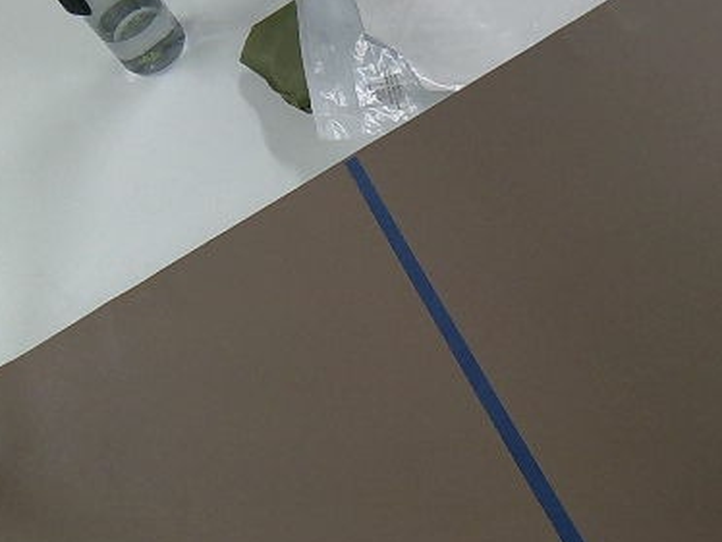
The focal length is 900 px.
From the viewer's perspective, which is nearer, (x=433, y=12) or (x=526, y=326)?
(x=526, y=326)

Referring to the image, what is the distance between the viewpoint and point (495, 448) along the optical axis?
1.633ft

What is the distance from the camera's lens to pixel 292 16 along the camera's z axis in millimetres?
829

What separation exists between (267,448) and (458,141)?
0.787 feet

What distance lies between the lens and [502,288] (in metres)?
0.546

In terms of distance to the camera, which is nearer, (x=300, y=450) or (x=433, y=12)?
(x=300, y=450)

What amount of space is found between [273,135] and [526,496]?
1.476ft

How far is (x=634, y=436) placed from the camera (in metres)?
0.473

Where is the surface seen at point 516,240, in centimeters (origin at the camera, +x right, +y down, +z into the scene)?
(9.7, -2.0, 55.9)

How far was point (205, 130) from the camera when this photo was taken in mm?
852

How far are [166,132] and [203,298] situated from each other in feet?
0.970

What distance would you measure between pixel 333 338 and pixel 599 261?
173mm

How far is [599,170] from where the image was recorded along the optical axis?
0.562m

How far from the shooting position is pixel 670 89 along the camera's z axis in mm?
573

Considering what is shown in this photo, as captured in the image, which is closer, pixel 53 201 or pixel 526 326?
pixel 526 326

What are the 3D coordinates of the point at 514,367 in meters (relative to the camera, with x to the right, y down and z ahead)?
(0.090, 0.056, 0.518)

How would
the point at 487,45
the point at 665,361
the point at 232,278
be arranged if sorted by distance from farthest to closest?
the point at 487,45, the point at 232,278, the point at 665,361

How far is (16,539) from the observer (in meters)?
0.582

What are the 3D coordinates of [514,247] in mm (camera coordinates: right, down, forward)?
(96, -15, 557)

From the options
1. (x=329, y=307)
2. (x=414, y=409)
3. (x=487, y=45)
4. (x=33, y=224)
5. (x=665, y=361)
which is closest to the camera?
(x=665, y=361)

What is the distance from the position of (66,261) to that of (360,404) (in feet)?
1.304

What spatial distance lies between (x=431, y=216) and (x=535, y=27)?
0.863ft

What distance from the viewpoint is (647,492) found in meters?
0.456
